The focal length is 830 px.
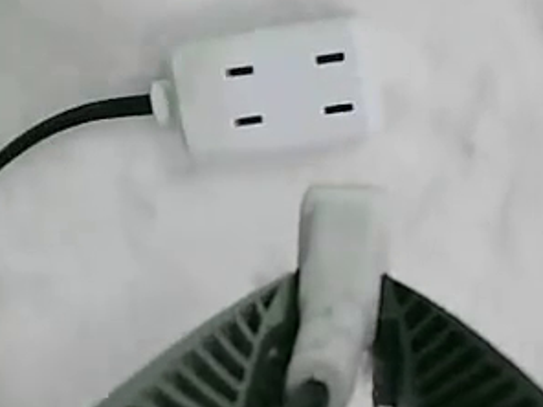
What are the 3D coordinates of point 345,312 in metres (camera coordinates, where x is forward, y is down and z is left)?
(0.121, 0.016, -0.011)

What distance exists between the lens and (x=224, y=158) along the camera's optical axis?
0.22m

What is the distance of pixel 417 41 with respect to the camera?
0.20 metres

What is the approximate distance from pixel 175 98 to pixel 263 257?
0.162ft

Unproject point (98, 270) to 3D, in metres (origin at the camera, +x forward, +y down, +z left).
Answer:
(0.239, 0.018, 0.047)

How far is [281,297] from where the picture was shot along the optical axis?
0.411 feet

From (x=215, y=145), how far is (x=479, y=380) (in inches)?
5.06

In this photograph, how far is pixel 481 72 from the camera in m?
0.20

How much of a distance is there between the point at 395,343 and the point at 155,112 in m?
0.12

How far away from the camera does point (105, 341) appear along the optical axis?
246 millimetres

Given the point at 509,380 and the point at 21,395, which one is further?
the point at 21,395

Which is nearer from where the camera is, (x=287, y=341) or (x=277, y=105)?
(x=287, y=341)

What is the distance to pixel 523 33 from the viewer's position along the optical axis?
0.20m

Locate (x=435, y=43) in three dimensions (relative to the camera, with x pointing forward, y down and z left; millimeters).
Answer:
(205, -41, -41)

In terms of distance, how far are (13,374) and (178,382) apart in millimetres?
163

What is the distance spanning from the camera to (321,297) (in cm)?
12.3

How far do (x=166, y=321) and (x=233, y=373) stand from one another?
0.445 ft

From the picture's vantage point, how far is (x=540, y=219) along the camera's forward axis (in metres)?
0.21

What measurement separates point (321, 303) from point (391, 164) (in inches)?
3.96

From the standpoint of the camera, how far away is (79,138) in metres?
0.23

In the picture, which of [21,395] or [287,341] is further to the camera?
[21,395]
